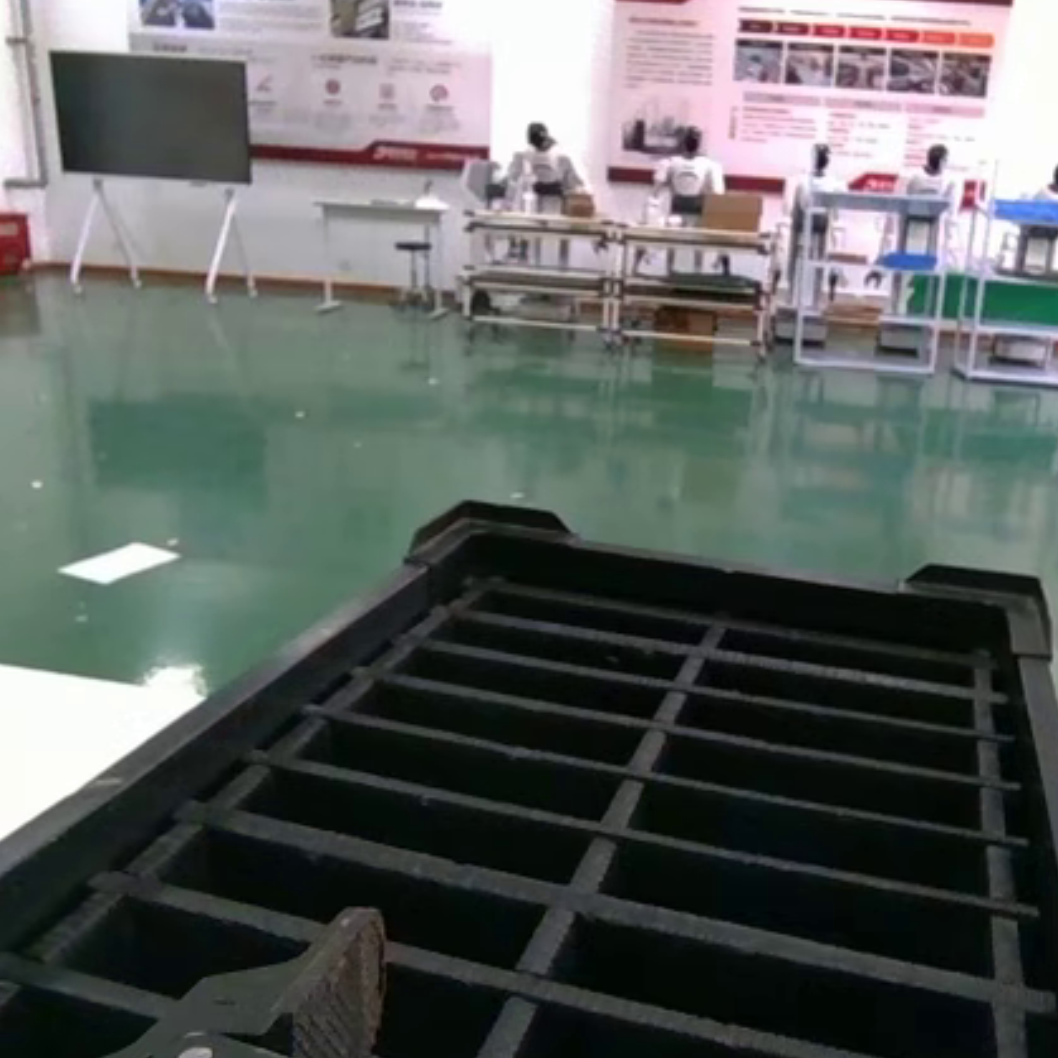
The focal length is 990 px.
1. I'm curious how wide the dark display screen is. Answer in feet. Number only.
2.4
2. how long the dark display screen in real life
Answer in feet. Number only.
4.1
